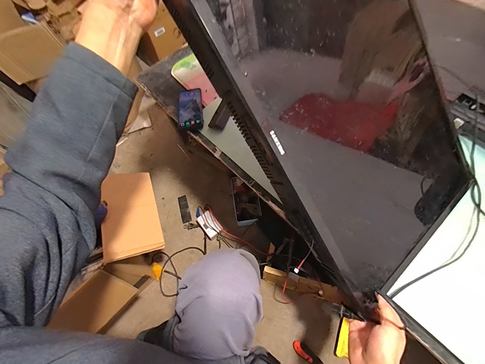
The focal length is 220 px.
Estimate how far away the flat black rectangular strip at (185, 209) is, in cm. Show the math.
Edge pixels: (181, 196), (187, 223)
Actual span across the view ~ 10.9 cm
Span in the image = sqrt((187 - 181)**2 + (223 - 196)**2) = 28 px
Depth = focal length * actual span / span in the image = 220 * 10.9 / 28 = 85.6 cm
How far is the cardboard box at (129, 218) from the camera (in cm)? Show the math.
Edge pixels: (132, 172), (132, 257)
Actual span across the view ~ 22.4 cm
Span in the image = 257 - 172 = 85 px
Depth = focal length * actual span / span in the image = 220 * 22.4 / 85 = 58.0 cm
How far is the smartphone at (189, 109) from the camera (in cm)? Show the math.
Edge pixels: (189, 90), (191, 130)
Actual span across the view ~ 13.1 cm
Span in the image = sqrt((191 - 189)**2 + (130 - 90)**2) = 40 px
Depth = focal length * actual span / span in the image = 220 * 13.1 / 40 = 72.0 cm
